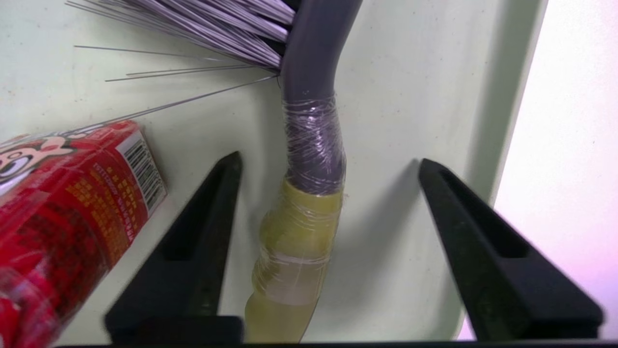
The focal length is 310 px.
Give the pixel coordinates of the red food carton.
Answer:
(62,207)

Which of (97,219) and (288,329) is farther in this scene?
(288,329)

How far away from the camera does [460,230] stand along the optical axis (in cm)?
9.1

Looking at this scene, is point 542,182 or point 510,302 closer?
point 510,302

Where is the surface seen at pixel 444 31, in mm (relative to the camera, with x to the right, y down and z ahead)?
(49, -52, 111)

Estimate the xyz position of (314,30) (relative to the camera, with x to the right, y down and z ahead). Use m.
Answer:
(0.001, -0.037, 0.078)

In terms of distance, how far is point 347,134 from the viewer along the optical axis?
124mm

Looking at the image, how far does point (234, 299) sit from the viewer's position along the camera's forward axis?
0.15 meters

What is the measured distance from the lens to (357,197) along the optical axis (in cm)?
13.5

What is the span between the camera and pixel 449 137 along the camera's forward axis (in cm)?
12.6

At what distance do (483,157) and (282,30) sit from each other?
9.8cm

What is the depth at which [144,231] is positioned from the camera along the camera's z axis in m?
0.14

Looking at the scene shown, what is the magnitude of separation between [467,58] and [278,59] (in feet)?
0.24

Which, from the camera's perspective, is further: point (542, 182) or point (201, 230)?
point (542, 182)

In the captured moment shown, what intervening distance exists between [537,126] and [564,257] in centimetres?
7.3

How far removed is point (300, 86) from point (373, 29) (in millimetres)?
44

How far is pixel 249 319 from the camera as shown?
0.13 metres

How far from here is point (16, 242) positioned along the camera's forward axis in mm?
65
